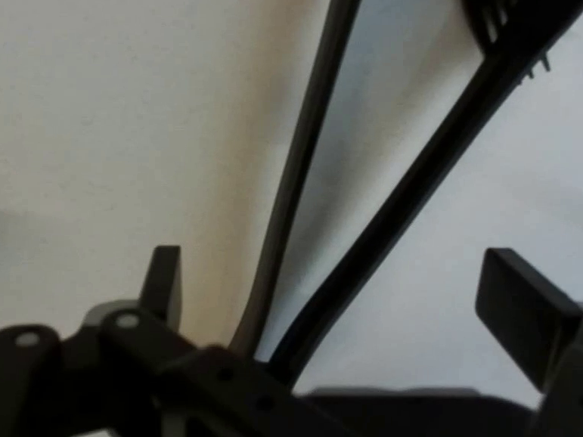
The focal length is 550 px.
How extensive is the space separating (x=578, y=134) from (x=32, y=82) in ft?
0.66

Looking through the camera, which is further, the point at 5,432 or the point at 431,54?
the point at 431,54

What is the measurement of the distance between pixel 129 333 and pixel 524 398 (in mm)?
240

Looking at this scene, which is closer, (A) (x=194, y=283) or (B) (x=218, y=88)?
(B) (x=218, y=88)

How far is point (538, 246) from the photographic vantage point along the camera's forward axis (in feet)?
0.81

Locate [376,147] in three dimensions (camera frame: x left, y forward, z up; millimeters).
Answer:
(-30, 201, 25)

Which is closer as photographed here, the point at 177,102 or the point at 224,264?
the point at 177,102

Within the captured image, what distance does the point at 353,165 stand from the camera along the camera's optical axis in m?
0.20

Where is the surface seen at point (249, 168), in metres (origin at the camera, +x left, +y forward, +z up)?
(0.014, 0.188, 0.017)

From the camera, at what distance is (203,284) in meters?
0.20

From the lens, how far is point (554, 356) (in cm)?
13.5

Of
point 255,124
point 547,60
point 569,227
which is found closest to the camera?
point 255,124

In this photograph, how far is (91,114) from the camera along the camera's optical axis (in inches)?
6.45

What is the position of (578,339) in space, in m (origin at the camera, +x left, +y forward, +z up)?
(-0.053, 0.112, -0.023)

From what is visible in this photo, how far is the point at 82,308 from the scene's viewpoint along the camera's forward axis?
18.9 cm

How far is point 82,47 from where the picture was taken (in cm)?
15.5

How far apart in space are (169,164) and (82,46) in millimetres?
45

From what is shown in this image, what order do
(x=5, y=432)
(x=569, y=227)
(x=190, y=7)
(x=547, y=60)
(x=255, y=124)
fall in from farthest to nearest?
(x=569, y=227)
(x=547, y=60)
(x=255, y=124)
(x=190, y=7)
(x=5, y=432)

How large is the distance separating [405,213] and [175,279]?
0.306 ft

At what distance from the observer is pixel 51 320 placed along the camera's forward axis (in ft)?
0.61

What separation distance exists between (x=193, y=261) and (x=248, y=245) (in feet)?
0.07

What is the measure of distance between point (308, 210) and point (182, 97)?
0.201ft

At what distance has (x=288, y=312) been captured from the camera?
0.706 ft
